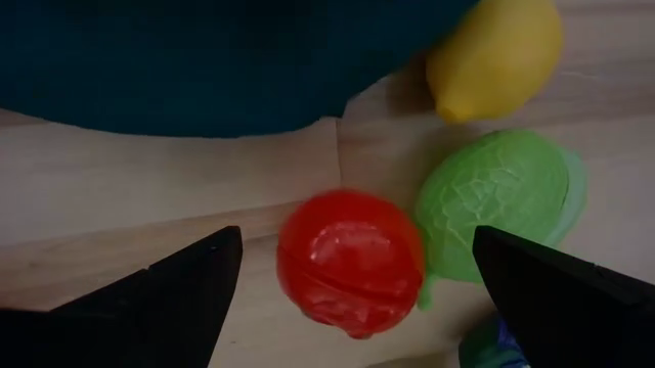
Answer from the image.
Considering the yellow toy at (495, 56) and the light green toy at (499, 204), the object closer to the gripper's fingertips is the light green toy.
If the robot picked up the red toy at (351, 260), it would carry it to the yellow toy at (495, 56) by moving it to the right in the frame.
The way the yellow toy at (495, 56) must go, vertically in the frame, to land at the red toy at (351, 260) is down.
